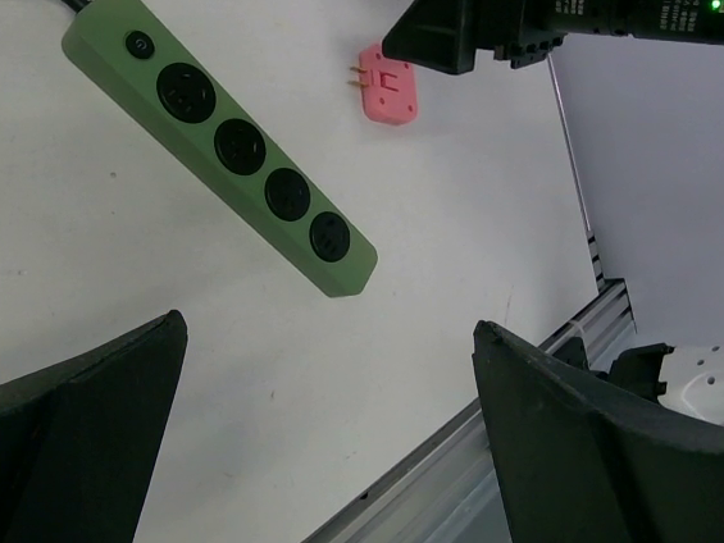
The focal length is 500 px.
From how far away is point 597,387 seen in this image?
0.315 feet

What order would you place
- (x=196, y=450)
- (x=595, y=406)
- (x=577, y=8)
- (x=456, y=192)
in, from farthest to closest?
(x=456, y=192)
(x=196, y=450)
(x=577, y=8)
(x=595, y=406)

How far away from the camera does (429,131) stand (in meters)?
0.498

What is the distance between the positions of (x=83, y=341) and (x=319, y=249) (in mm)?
159

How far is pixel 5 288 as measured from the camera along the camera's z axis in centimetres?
25.3

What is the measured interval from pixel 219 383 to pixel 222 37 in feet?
0.789

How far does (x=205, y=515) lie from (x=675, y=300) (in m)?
0.712

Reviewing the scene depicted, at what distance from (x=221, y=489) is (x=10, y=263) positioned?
18.7 centimetres

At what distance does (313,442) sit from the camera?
0.376 meters

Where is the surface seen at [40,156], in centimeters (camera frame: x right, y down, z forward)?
(-17.7, -6.3, 26.8)

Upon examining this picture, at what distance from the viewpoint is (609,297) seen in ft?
2.443

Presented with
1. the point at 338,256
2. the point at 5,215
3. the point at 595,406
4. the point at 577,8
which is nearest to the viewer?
the point at 595,406

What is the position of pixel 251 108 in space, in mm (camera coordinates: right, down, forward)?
(-80, -119, 362)

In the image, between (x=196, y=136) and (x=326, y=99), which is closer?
(x=196, y=136)

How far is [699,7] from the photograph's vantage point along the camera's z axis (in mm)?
255

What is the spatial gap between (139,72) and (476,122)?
1.230ft

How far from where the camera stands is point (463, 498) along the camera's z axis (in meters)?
0.485

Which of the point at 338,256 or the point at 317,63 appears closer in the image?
the point at 338,256

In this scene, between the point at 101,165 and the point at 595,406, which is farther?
the point at 101,165

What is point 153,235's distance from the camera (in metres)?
0.307

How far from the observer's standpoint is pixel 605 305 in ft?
2.413

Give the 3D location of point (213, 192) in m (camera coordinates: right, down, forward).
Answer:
(-0.101, -0.053, 0.336)

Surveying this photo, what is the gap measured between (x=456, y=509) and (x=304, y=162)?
1.151 ft
